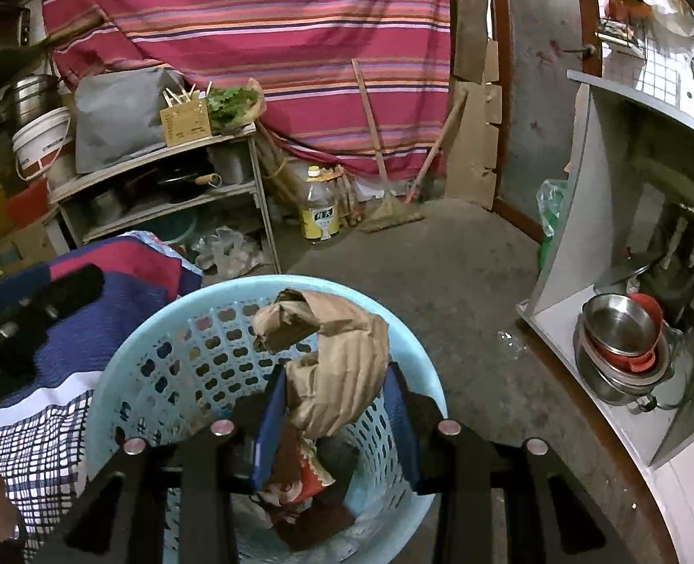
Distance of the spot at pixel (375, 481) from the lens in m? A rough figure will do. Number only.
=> 0.27
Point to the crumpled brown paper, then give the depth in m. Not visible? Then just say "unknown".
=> (333, 352), 0.10 metres
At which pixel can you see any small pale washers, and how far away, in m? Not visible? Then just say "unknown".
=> unknown
